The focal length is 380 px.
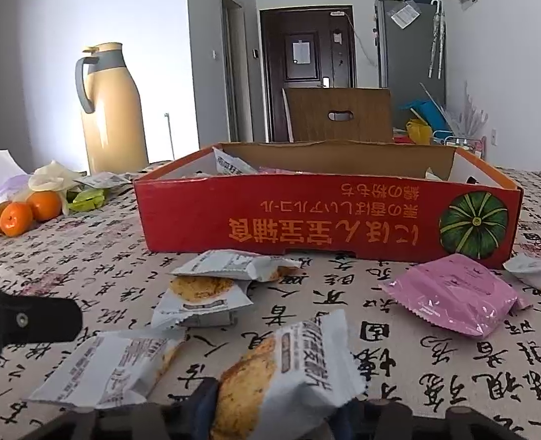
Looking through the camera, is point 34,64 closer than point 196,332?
No

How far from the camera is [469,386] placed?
153 millimetres

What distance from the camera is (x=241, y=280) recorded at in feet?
0.75

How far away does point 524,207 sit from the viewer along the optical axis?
444 mm

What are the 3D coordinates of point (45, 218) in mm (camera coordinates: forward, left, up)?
(505, 342, 17)

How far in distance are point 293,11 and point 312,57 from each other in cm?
69.7

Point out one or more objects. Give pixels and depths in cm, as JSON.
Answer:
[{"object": "pink packet", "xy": [453, 300], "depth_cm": 19.2}, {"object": "red cardboard box", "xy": [322, 227], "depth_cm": 29.5}, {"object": "white cracker packet", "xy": [287, 373], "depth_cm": 10.8}]

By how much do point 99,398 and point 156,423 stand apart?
0.10m

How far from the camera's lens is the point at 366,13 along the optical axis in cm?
420.3

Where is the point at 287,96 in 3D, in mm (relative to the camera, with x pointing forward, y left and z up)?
(1301, -58, 446)

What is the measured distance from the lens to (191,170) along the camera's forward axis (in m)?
0.43

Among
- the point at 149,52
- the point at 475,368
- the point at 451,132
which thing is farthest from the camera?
the point at 149,52

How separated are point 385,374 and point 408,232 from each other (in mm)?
138

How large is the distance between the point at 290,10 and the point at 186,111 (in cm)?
261.1

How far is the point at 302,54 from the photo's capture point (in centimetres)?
458.6

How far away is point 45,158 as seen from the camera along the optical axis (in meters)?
3.22

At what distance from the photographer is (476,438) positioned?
0.07 m
